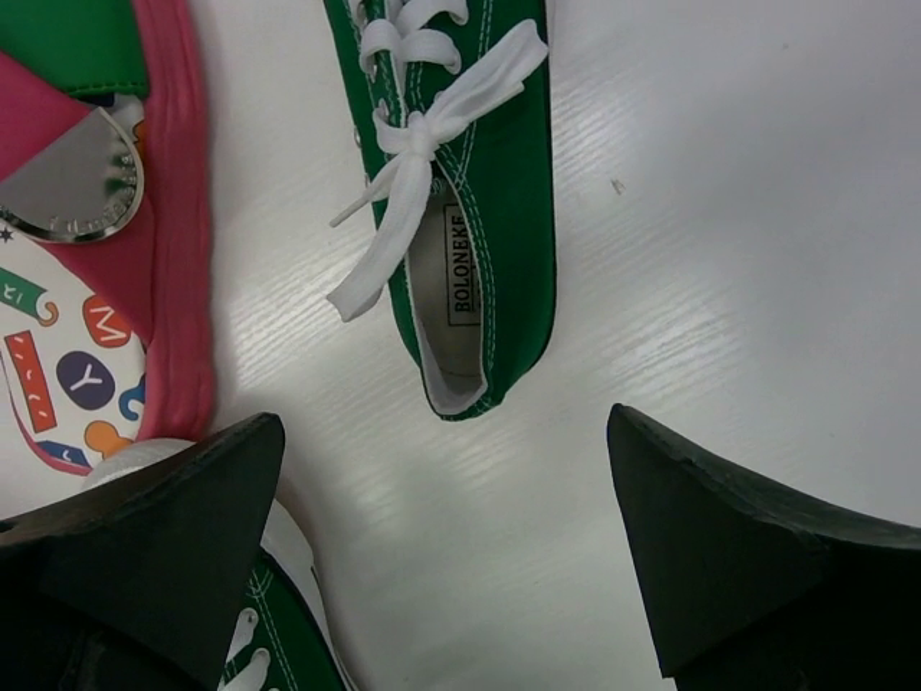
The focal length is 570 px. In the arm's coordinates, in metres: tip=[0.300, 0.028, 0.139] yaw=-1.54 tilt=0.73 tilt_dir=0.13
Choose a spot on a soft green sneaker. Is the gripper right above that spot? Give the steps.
Soft green sneaker: at (446, 78)
Where the gripper would land: (459, 387)
Gap right in the image ≈ -0.003 m
Gap up in the image ≈ 0.098 m
Image right, in the arm's axes = (cos(yaw), sin(yaw)) = (cos(-1.54), sin(-1.54)) = (0.031, -1.000)
Image up, in the arm's axes = (-sin(yaw), cos(yaw)) = (1.000, 0.031)
Move = gap right × image right + gap up × image up = -0.003 × (0.031, -1.000) + 0.098 × (1.000, 0.031) = (0.098, 0.006) m
New position = tip + move = (0.300, 0.028) + (0.098, 0.006) = (0.398, 0.034) m
Distance to move = √(0.098² + 0.006²) = 0.098 m
Lined up (within 0.02 m)? 0.098 ≥ 0.02, so no
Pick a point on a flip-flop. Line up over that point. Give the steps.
Flip-flop: at (104, 310)
Where the gripper would land: (459, 387)
Gap right in the image ≈ -0.149 m
Gap up in the image ≈ 0.024 m
Image right, in the arm's axes = (cos(yaw), sin(yaw)) = (cos(-1.54), sin(-1.54)) = (0.031, -1.000)
Image up, in the arm's axes = (-sin(yaw), cos(yaw)) = (1.000, 0.031)
Move = gap right × image right + gap up × image up = -0.149 × (0.031, -1.000) + 0.024 × (1.000, 0.031) = (0.019, 0.150) m
New position = tip + move = (0.300, 0.028) + (0.019, 0.150) = (0.319, 0.178) m
Distance to move = √(0.019² + 0.150²) = 0.151 m
Already lined up (within 0.02 m)? 0.151 ≥ 0.02, so no
